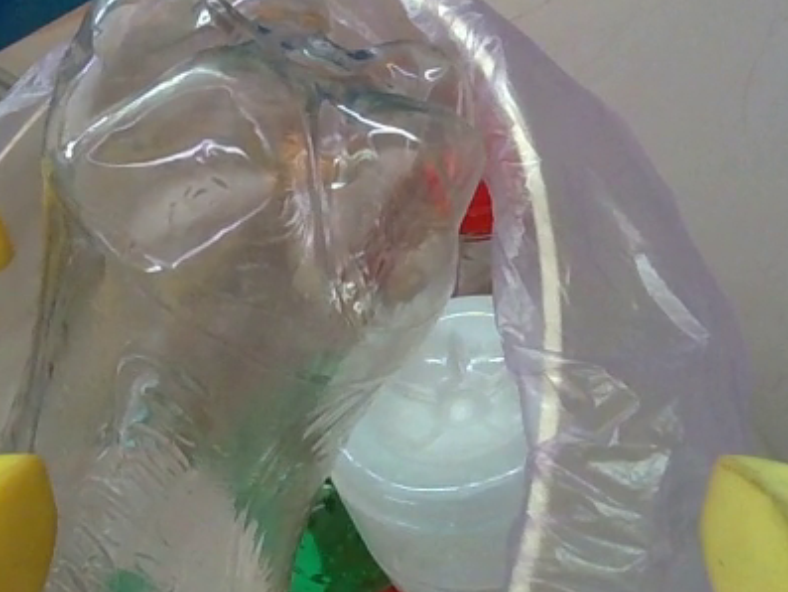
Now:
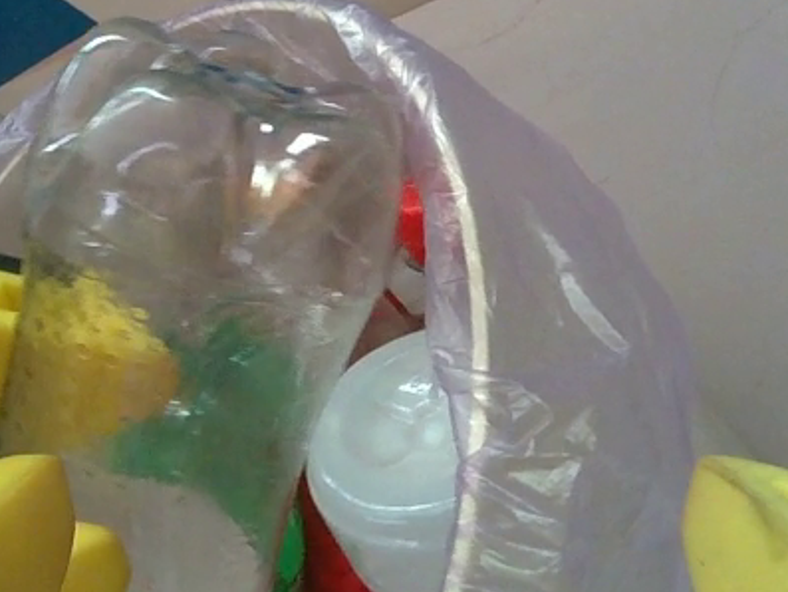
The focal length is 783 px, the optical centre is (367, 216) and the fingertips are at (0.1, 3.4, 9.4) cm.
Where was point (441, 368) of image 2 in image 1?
[513, 347]
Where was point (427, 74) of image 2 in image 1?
[496, 38]
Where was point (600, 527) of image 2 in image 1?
[679, 524]
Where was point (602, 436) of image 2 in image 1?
[687, 427]
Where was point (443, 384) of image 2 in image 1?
[511, 363]
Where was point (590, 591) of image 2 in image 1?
out of view
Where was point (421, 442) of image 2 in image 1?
[450, 418]
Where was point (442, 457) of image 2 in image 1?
[476, 436]
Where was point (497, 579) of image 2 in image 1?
[573, 574]
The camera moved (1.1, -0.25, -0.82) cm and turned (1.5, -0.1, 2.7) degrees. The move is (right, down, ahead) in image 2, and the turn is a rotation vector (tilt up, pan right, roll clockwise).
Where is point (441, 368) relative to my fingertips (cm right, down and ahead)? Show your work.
Match in image 1: (513, 347)
Lens distortion: small
Without the rotation = (513, 347) rotated by (-1.5, 0.1, -2.7) degrees = (522, 361)
Shift in x = 522 − 441 = 81 px
Pixels from centre = 522 − 367 = 155 px
Depth = (focal length × move right − pixels from centre × move ahead) ÷ shift = (783 × 1.1 − 155 × (-0.82)) ÷ 81 = (861.3 − (-127.1)) ÷ 81 = 988.4 ÷ 81 = 12.2 cm
Right of the camera = (x − centre x) × depth ÷ focal length = (441 − 367) × 12.2 ÷ 783 = 1.2 cm
Down from the camera = (y − centre y) × depth ÷ focal length = (368 − 216) × 12.2 ÷ 783 = 2.4 cm
Offset = (right, down, depth) − fingertips = (1.2, 2.4, 12.2) − (0.1, 3.4, 9.4) = (1.1, -1.0, 2.8) cm
Would the fingertips close on that exact spot? no
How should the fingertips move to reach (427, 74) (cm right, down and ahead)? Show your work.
Match in image 1: (496, 38)
Lens distortion: small
Without the rotation = (496, 38) rotated by (-1.5, 0.1, -2.7) degrees = (489, 54)
Shift in x = 489 − 427 = 62 px
Pixels from centre = 489 − 367 = 122 px
Depth = (focal length × move right − pixels from centre × move ahead) ÷ shift = (783 × 1.1 − 122 × (-0.82)) ÷ 62 = (861.3 − (-100.04)) ÷ 62 = 961.34 ÷ 62 = 15.5 cm
Right of the camera = (x − centre x) × depth ÷ focal length = (427 − 367) × 15.5 ÷ 783 = 1.2 cm
Down from the camera = (y − centre y) × depth ÷ focal length = (74 − 216) × 15.5 ÷ 783 = -2.8 cm
Offset = (right, down, depth) − fingertips = (1.2, -2.8, 15.5) − (0.1, 3.4, 9.4) = (1.1, -6.2, 6.1) cm
Would the fingertips close on that exact spot? no
